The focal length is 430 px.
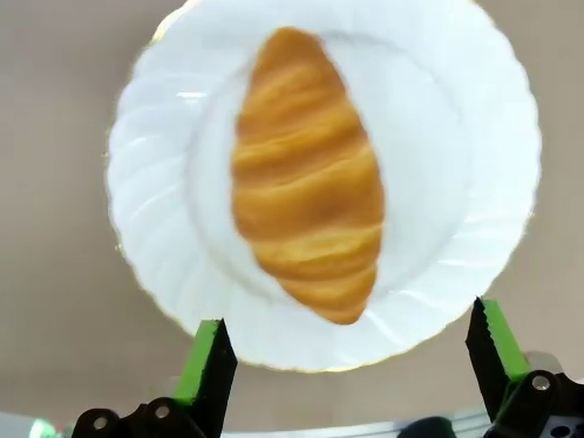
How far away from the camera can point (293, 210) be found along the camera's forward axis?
0.17 metres

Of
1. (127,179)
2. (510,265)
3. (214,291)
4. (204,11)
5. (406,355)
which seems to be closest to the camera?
(204,11)

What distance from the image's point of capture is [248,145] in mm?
178

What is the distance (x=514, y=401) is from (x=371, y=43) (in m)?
0.16

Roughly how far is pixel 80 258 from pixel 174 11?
14.4cm

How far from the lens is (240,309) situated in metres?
0.23

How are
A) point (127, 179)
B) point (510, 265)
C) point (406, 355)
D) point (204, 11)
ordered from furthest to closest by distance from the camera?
1. point (406, 355)
2. point (510, 265)
3. point (127, 179)
4. point (204, 11)

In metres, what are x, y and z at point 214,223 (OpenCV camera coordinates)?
(-0.039, 0.002, 0.211)

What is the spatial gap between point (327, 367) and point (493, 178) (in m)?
0.15

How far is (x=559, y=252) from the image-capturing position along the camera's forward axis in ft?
0.81

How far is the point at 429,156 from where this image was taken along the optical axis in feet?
0.68

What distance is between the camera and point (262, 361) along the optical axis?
241 millimetres

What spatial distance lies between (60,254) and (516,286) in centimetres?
28.6

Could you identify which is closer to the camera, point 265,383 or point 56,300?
point 56,300

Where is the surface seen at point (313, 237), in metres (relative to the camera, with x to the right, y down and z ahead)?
(0.009, 0.008, 0.175)

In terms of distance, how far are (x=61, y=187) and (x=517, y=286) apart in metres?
0.28

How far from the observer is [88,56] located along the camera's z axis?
18.1 centimetres

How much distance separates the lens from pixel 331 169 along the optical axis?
170mm

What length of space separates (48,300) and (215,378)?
0.17 meters

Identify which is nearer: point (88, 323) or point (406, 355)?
point (88, 323)

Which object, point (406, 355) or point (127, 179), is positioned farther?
point (406, 355)

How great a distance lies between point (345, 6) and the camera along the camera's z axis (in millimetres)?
172

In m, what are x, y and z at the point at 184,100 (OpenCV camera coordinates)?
(-0.049, -0.054, 0.184)
